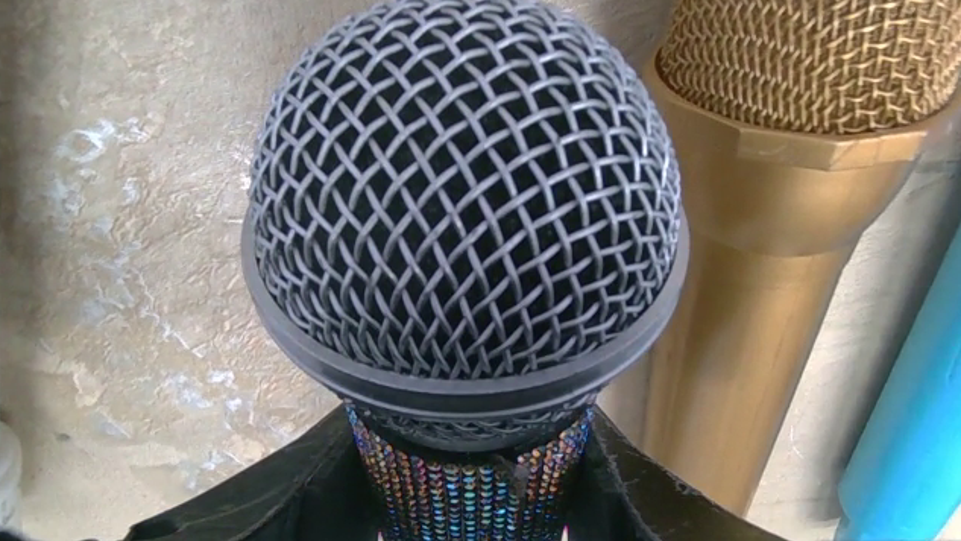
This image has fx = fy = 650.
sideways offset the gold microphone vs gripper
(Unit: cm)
right: 4.8
